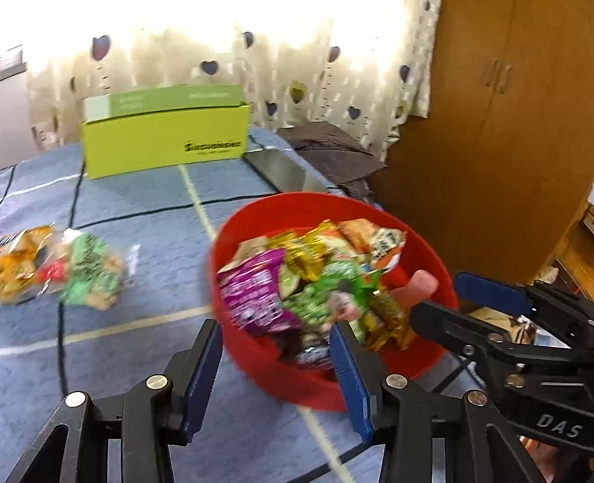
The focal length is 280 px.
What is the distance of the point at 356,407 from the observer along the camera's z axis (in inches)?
2.82

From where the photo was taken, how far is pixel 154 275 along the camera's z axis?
239mm

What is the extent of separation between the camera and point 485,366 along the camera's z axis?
84 mm

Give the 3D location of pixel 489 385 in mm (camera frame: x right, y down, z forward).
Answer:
(72, 51, 77)

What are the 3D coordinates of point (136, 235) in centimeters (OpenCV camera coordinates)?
(-17.3, -0.8, 27.3)

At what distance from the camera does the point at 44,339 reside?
0.510 ft

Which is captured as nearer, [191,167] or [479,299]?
[479,299]

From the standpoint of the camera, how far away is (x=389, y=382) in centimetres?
7.3

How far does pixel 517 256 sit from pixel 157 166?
0.954 meters

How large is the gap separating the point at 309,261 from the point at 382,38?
832 millimetres

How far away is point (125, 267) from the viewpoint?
0.235 metres

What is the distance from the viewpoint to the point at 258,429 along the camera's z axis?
0.524 ft

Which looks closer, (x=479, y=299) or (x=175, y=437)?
(x=175, y=437)

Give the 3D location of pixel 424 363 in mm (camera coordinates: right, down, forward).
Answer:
(94, 85, 176)

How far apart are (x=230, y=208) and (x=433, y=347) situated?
26.9cm

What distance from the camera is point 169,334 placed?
0.653 ft

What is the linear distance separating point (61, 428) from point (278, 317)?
14.9 cm

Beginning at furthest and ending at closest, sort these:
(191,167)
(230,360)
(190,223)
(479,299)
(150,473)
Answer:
(191,167), (190,223), (230,360), (479,299), (150,473)

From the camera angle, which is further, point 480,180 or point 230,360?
point 480,180

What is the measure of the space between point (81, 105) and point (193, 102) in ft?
1.293

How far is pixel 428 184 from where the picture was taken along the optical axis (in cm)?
93.9

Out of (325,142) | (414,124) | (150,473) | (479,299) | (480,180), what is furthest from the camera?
(414,124)

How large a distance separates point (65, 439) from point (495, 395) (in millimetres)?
134
